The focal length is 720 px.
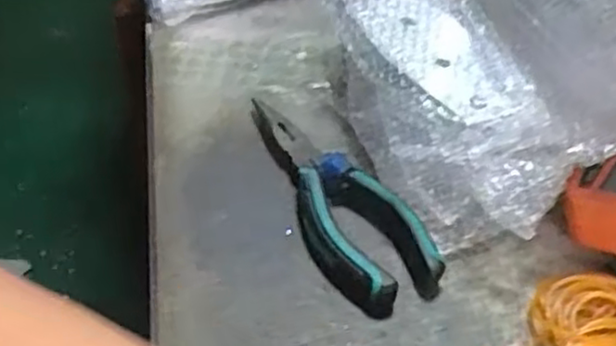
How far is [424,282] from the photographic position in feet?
1.18

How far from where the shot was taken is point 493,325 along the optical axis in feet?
1.15

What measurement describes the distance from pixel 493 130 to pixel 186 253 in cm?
16.8

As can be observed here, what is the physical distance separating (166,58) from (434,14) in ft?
0.59

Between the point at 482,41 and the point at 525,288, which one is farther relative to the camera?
the point at 482,41

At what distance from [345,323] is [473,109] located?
12.3 centimetres

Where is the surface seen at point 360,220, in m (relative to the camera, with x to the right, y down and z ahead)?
(0.028, 0.025, 0.388)

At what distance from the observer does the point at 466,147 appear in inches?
14.44

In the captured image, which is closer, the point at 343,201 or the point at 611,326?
the point at 611,326

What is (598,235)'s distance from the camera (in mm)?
368

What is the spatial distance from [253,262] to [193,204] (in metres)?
0.06

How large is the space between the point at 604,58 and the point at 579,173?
2.39 inches

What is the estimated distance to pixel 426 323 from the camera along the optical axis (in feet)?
1.14

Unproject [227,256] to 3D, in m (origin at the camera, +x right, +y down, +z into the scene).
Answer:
(-0.041, 0.042, 0.363)

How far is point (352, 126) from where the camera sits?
1.413 ft

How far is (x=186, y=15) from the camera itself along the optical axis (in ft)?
1.67

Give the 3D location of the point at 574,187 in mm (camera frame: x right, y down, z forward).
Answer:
(136, 7, 375)

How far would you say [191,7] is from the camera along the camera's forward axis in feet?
1.67

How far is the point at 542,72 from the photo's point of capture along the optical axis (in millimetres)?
380

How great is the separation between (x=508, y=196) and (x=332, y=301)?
0.10m

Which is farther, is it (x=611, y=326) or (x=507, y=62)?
(x=507, y=62)
